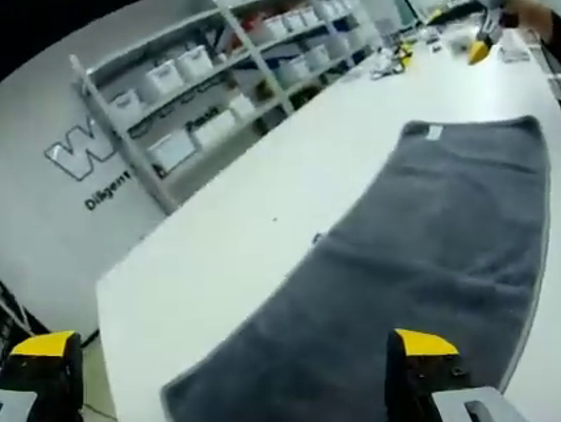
**Question:** Looking at this photo, what's the depth of the grey towel at (357, 306)? (Unit: cm)
**Answer:** around 32.2 cm

**Question:** Given the white table at (225, 253) and the spot at (285, 50), return the one farther from the camera.
**Answer:** the spot at (285, 50)

**Question:** Work out how far the spot at (116, 331) is from the camera's viewpoint. (Unit: cm)
**Answer:** around 51.8 cm

**Question:** What is the distance between the camera and the spot at (40, 235)? (Unit: cm)
**Answer:** around 175.0 cm

**Question:** Which one is deeper in the image, the spot at (273, 170) or the spot at (412, 259)?
**Answer:** the spot at (273, 170)

**Question:** Tell which is farther away: the spot at (169, 74) or the spot at (286, 123).
**Answer:** the spot at (169, 74)

